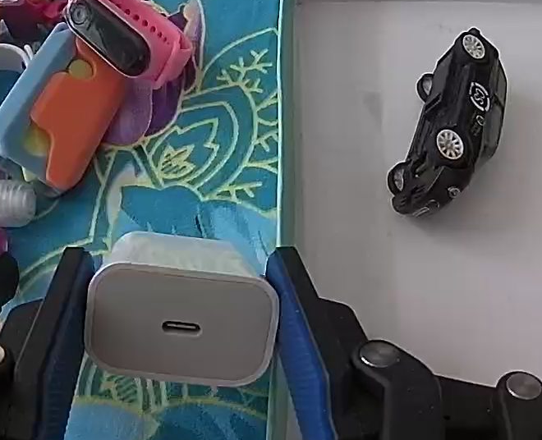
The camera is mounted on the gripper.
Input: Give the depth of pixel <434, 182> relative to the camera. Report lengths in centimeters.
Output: 15 centimeters
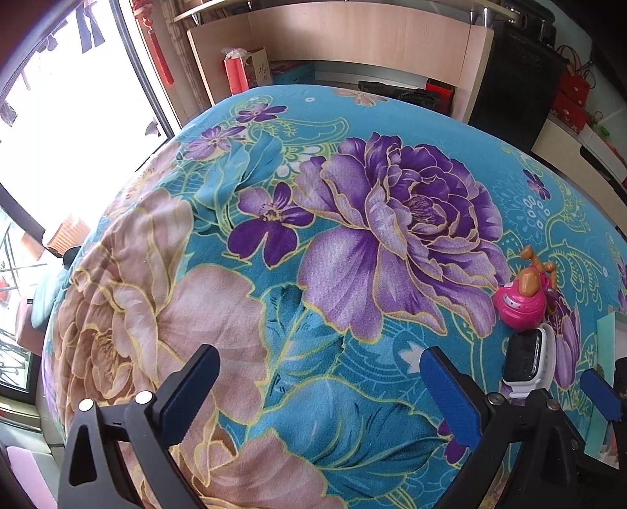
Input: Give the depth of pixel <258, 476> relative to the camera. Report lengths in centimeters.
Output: 11 centimeters
